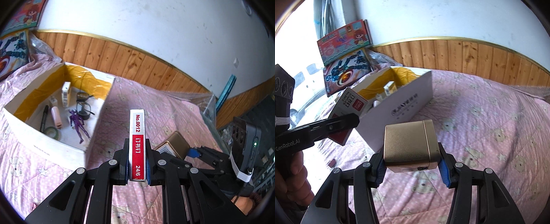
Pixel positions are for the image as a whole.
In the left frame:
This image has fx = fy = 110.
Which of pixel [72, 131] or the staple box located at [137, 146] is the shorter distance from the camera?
Should be the staple box located at [137, 146].

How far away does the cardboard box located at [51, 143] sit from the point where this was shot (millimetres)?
Around 123 mm.

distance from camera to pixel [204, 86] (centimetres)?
Close to 82.9 cm.

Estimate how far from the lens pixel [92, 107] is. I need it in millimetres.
The depth is 378 mm.

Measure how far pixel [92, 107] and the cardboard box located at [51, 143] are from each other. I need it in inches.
Straight line: 10.5 in.

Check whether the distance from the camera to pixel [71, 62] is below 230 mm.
no

